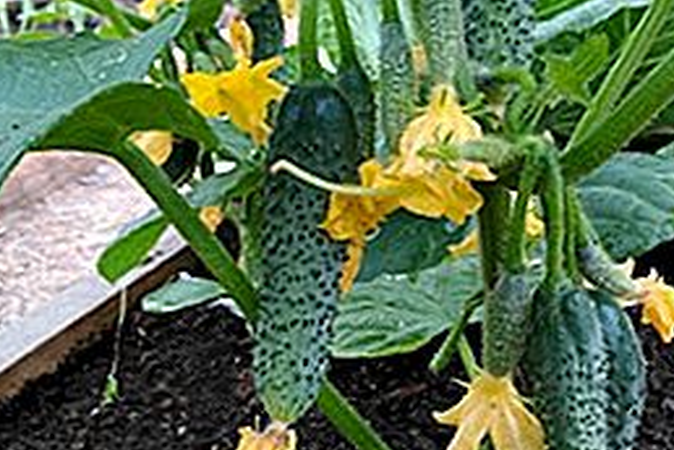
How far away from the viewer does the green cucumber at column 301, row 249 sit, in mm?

roughly 684 mm

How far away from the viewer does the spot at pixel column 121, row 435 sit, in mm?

roughly 1090 mm

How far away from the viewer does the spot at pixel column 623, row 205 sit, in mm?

roughly 884 mm

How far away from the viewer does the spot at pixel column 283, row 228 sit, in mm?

roughly 686 mm

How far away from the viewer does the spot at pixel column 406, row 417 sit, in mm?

roughly 1094 mm

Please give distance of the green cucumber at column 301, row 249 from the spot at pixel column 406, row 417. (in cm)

roughly 41.8 cm

